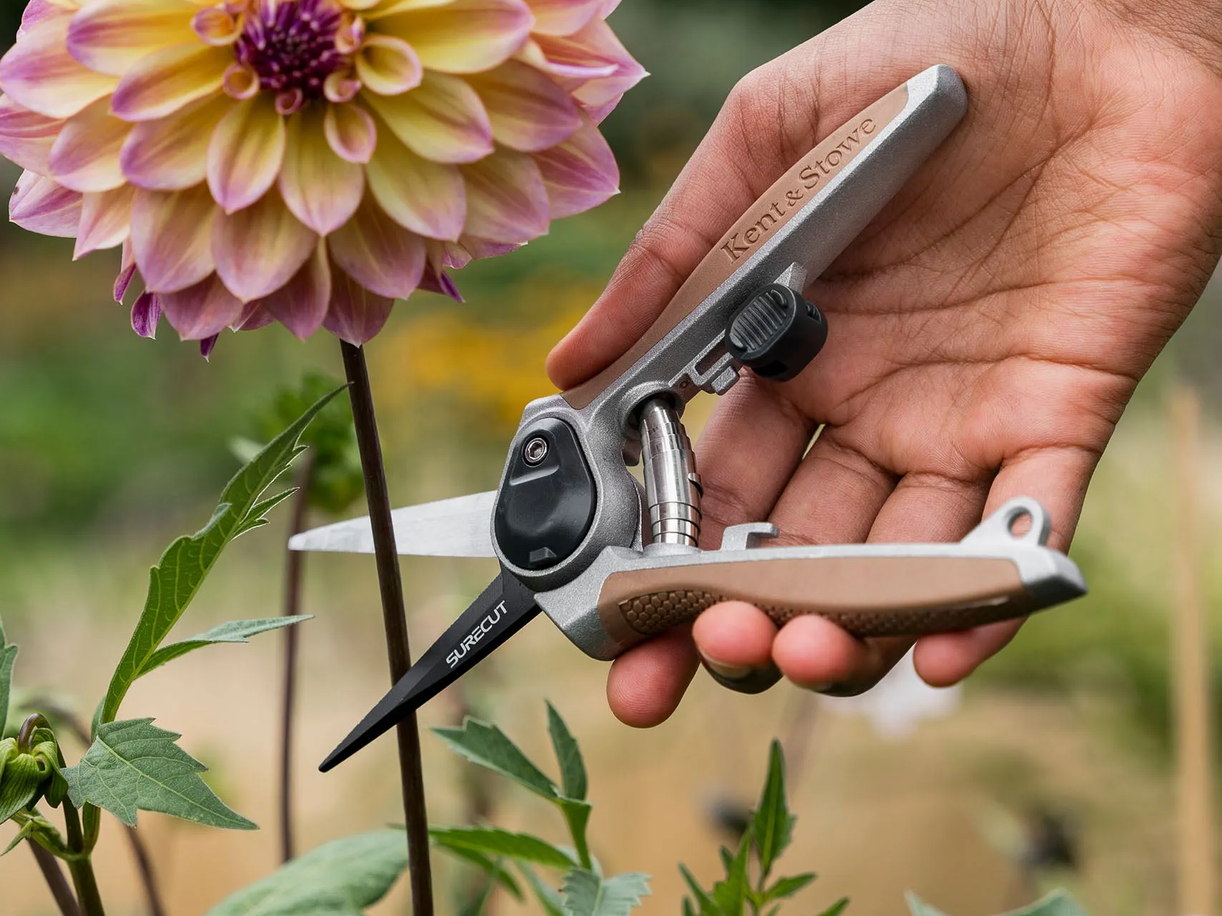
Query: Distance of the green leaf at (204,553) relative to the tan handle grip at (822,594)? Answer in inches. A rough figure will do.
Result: 5 in.
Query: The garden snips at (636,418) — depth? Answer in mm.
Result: 532 mm.
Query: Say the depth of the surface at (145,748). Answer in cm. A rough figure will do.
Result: 42 cm.
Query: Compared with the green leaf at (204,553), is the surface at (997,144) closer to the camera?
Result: Nope.
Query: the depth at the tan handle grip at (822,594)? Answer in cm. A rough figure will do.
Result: 46 cm.
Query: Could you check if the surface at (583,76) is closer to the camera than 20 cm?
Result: Nope.
